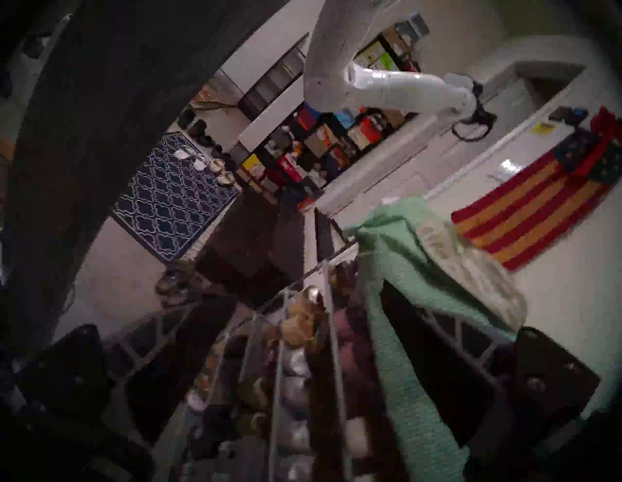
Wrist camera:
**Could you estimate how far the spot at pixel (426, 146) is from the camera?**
around 172.8 cm

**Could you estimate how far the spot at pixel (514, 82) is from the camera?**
around 142.8 cm

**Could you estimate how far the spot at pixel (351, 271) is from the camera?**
around 65.1 cm

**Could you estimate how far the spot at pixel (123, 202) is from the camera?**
around 107.6 cm

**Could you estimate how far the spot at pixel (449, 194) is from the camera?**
around 101.5 cm

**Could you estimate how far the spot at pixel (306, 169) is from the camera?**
around 218.4 cm

